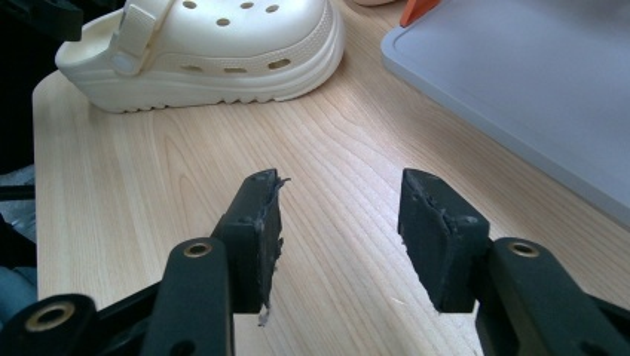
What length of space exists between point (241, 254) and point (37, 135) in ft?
1.22

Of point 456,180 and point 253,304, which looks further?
point 456,180

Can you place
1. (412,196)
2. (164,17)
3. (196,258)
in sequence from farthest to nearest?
(164,17) > (412,196) > (196,258)

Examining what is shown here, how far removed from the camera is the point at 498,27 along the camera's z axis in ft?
0.77

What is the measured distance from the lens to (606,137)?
0.17 m

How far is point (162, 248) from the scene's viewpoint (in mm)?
221

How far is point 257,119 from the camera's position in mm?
260

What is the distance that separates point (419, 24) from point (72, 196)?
319 mm

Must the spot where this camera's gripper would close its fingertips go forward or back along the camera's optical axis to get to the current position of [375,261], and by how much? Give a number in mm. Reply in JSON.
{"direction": "forward", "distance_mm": 69}

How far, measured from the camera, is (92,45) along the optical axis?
262mm

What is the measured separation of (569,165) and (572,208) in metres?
0.02

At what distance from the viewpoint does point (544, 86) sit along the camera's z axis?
20.1cm

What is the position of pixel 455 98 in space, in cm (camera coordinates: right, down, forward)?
(9.4, -5.3, 21.5)

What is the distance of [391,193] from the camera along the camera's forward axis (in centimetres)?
19.9

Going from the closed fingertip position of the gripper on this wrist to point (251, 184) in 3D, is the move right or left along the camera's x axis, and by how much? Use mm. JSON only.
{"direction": "left", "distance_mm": 27}

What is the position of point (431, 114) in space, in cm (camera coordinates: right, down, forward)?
(8.1, -4.3, 22.2)

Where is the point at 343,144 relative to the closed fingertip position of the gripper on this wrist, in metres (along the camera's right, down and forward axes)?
(0.012, -0.030, 0.115)

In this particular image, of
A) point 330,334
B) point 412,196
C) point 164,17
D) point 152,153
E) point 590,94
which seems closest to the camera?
point 412,196

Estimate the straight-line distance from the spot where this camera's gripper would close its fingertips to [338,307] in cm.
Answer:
8.9

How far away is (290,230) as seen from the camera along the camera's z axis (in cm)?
20.4

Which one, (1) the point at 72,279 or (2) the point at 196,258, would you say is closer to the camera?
(2) the point at 196,258

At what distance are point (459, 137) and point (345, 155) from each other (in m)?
0.07

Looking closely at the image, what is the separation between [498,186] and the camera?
186 mm

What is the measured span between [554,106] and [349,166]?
128 mm

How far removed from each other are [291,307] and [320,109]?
0.14 meters

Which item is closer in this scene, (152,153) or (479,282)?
(479,282)

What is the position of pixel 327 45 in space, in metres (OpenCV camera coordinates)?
(0.010, -0.098, 0.238)
